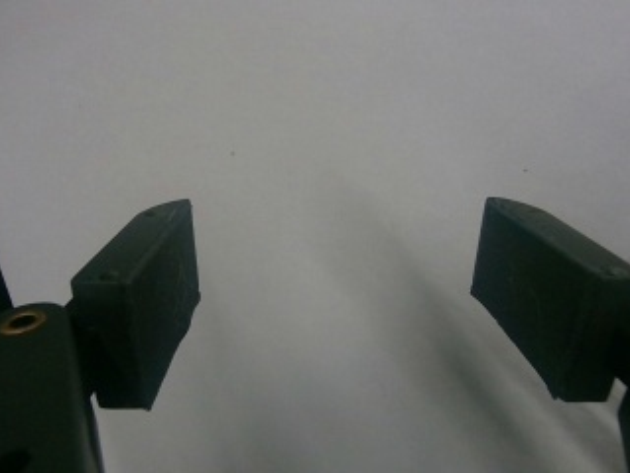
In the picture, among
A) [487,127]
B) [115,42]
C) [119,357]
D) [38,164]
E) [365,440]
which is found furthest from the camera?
[115,42]

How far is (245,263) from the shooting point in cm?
15.8

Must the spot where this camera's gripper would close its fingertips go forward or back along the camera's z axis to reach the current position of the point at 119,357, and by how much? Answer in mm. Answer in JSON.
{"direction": "back", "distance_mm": 41}

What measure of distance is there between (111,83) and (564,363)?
0.225 metres

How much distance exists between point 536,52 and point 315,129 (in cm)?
8.8

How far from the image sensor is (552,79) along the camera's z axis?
15.7 cm

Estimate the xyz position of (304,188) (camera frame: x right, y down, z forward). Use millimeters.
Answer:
(-4, -18, 164)

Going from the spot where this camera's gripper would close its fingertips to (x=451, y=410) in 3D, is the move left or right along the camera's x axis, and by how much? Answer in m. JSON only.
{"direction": "right", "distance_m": 0.033}

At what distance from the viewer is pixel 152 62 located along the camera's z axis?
0.213 m

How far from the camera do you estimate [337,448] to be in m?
0.128

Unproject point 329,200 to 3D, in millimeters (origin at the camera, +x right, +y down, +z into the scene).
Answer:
(5, -14, 160)

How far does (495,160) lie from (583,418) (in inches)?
3.28

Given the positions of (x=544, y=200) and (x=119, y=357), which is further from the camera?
(x=544, y=200)

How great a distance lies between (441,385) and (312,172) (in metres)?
0.088

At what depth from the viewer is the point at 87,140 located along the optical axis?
203mm

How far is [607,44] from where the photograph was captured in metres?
0.157

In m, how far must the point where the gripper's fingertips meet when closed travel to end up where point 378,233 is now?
0.041

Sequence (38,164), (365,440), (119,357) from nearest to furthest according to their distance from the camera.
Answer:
(119,357) < (365,440) < (38,164)

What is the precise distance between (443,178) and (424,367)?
0.065 meters

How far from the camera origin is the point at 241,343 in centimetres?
14.7

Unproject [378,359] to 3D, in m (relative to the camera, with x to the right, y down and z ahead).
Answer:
(0.020, 0.039, 0.134)

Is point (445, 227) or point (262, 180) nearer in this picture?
point (445, 227)

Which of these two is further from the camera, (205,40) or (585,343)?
(205,40)

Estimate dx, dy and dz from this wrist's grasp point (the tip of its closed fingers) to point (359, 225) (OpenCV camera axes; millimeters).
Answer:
(9, -10, 40)

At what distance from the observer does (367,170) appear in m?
0.160

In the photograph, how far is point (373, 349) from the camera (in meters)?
0.136
